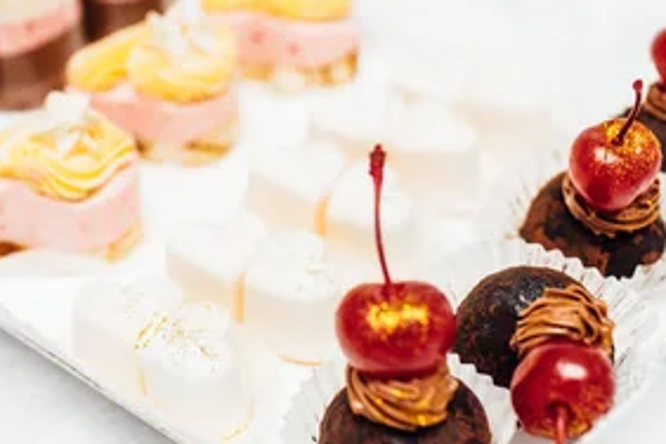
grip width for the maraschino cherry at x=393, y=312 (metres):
0.024
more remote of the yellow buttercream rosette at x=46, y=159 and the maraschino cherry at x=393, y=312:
yellow buttercream rosette
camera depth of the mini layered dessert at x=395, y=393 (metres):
0.491
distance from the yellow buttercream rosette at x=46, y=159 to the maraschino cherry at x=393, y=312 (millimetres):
148
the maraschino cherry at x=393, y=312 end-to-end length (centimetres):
4.9
